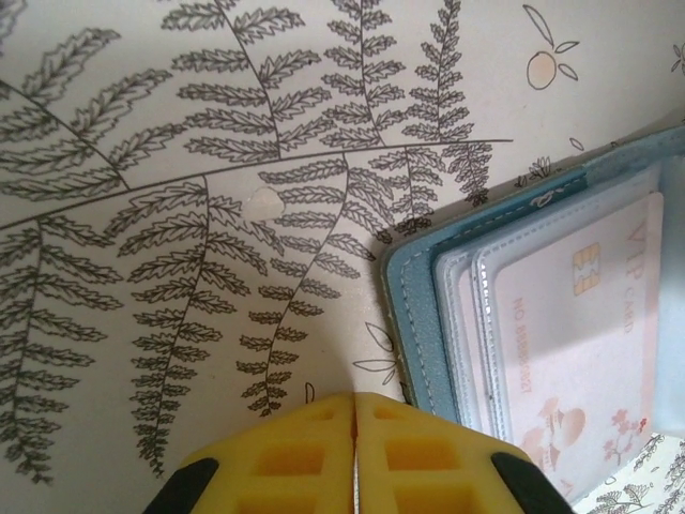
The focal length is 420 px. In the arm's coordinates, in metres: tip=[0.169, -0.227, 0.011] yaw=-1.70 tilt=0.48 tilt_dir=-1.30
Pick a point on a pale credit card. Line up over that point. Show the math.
Pale credit card: at (576, 302)
Going straight down, the gripper lands at: (353, 409)
Error right in the image ~ 0.055 m
Error up in the image ~ 0.020 m
Image right, in the arm's axes = (cos(yaw), sin(yaw)) = (cos(-1.70), sin(-1.70)) = (-0.129, -0.992)
Image up, in the arm's axes = (-sin(yaw), cos(yaw)) = (0.992, -0.129)
Move = error right * image right + error up * image up = 0.055 * (-0.129, -0.992) + 0.020 * (0.992, -0.129) = (0.013, -0.057) m
Target = tip + move = (0.169, -0.227) + (0.013, -0.057) = (0.182, -0.284) m
Length of the move = sqrt(0.013**2 + (-0.057)**2) = 0.058 m
Lined up before moving (within 0.02 m)? 0.058 >= 0.02, so no
